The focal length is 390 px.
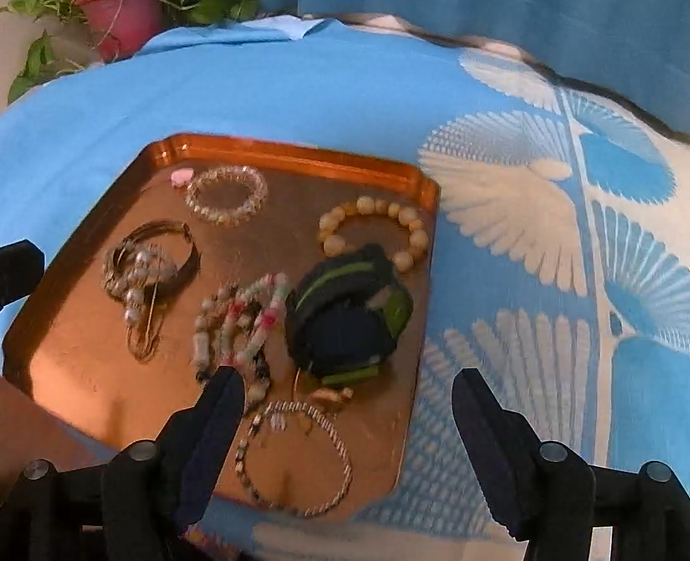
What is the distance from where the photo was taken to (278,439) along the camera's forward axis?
6.97 inches

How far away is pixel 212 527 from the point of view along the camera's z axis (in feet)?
0.485

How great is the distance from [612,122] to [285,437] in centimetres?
55.5

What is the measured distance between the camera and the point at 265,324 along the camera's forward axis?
0.176 m

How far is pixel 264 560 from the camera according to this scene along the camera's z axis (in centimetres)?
14.0

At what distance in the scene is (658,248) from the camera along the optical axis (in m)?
0.267

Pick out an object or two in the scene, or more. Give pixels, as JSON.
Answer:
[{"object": "black-green watch", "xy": [348, 314]}]

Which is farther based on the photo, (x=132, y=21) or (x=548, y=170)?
(x=132, y=21)

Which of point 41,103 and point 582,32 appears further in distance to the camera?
point 582,32

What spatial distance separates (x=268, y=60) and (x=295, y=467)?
50.1 centimetres

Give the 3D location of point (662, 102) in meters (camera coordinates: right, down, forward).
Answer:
(0.469, -0.258, 0.390)

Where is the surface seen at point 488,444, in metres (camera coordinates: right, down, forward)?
(0.033, 0.038, 0.081)

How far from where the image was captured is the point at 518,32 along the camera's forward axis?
0.491m

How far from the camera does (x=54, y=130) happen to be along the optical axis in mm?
342

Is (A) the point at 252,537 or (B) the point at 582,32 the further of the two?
(B) the point at 582,32

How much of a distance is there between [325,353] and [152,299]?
0.379ft

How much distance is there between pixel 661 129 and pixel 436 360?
58.0cm

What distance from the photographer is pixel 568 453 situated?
0.069 meters
